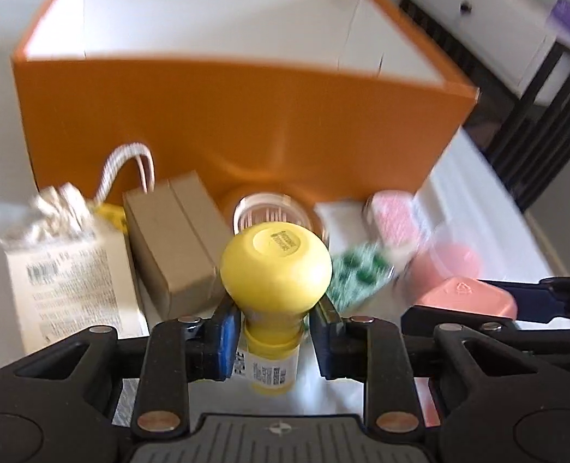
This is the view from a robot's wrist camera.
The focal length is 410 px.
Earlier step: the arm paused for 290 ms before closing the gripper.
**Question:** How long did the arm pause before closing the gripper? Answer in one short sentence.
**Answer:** The arm paused for 290 ms.

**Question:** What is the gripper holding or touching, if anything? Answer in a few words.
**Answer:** A yellow round-topped object

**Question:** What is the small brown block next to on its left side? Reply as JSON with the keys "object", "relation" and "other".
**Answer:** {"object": "small brown block", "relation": "next to", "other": "pale packet with dark printing"}

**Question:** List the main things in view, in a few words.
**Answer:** Orange box, yellow round-topped object, brown block, pale packet, green item, pink items, black gripper

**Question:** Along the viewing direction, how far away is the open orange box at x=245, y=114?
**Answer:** 230 mm

